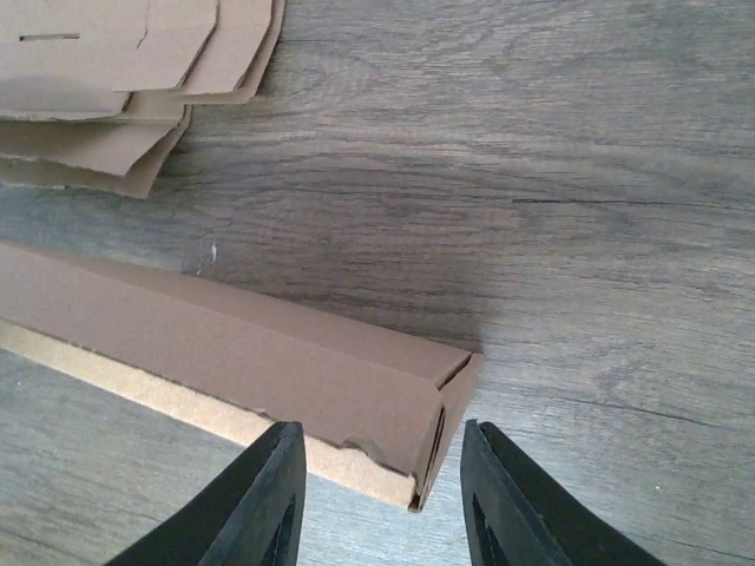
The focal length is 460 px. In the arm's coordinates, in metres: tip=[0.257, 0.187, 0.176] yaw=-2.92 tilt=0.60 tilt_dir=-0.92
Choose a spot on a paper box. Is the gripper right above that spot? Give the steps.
Paper box: pixel (229, 360)
Going straight down, the gripper lands at: (402, 431)
Gap right in the picture ~ -0.054 m
Gap up in the picture ~ 0.015 m
Picture right, in the arm's axes = (cos(yaw), sin(yaw)) = (cos(-2.92), sin(-2.92)) = (-0.976, -0.220)
Picture up, in the arm's axes = (-sin(yaw), cos(yaw)) = (0.220, -0.976)
Move = gap right * picture right + gap up * picture up = -0.054 * (-0.976, -0.220) + 0.015 * (0.220, -0.976) = (0.056, -0.003) m
Goal = tip + move = (0.257, 0.187) + (0.056, -0.003) = (0.313, 0.184) m
Distance to move = sqrt(0.056**2 + (-0.003)**2) = 0.056 m
Lined up (within 0.02 m)? 0.056 >= 0.02, so no
